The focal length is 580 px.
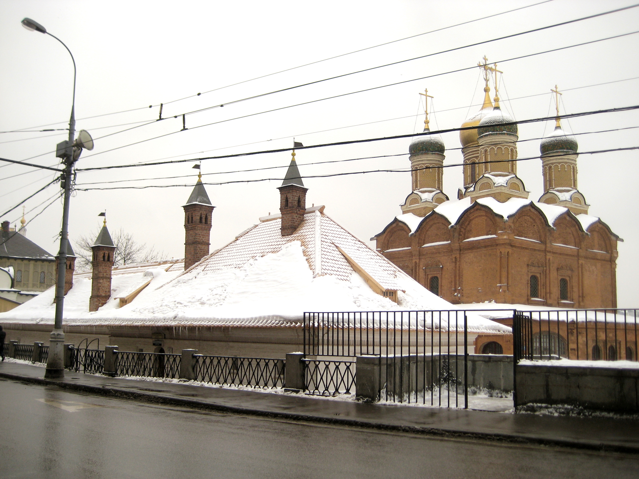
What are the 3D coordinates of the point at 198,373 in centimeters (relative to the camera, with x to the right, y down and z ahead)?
(-325, 361, 1566)

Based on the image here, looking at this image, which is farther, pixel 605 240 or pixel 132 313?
pixel 605 240

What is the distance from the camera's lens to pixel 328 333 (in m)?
12.8

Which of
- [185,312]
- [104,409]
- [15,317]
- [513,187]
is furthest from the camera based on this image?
[513,187]

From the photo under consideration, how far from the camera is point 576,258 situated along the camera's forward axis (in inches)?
1553

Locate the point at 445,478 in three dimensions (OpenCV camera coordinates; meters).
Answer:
(1.34, 2.56, 6.24)

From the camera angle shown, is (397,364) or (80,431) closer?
(80,431)

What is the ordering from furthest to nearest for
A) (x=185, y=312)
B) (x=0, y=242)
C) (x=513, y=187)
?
1. (x=0, y=242)
2. (x=513, y=187)
3. (x=185, y=312)

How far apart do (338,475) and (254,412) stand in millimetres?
4832

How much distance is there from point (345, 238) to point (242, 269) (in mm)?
4127

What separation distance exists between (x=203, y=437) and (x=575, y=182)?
4139 cm

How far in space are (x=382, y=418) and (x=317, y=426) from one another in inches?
43.2

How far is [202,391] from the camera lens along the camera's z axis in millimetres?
13719

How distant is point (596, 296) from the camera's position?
4022 cm

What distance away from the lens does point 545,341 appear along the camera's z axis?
11281 millimetres

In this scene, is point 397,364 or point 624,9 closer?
point 624,9

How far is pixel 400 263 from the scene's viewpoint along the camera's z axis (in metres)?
42.5

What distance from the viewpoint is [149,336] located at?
21.7 m

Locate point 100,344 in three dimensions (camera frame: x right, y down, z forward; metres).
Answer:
(-10.12, 4.84, 27.00)

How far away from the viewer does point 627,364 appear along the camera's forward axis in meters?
9.32

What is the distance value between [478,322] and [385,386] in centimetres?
841

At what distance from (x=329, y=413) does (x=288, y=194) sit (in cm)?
1291

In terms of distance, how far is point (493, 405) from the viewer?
1109 centimetres
